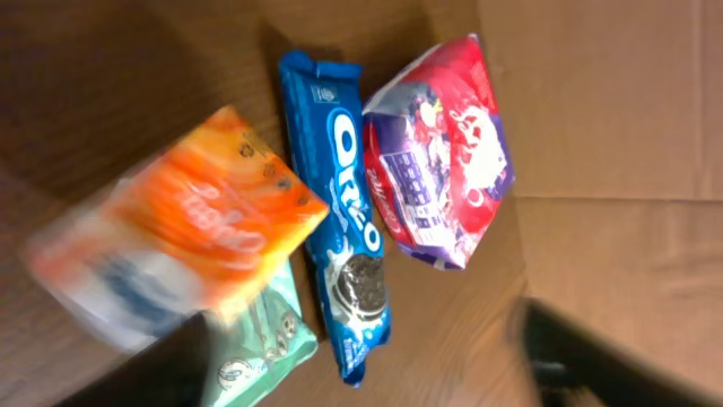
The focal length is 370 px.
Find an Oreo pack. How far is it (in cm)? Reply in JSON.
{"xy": [345, 243], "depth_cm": 20.3}
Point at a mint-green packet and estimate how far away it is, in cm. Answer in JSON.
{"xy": [267, 344], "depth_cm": 17.6}
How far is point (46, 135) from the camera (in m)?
0.139
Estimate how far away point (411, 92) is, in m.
0.218
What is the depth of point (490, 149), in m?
0.258
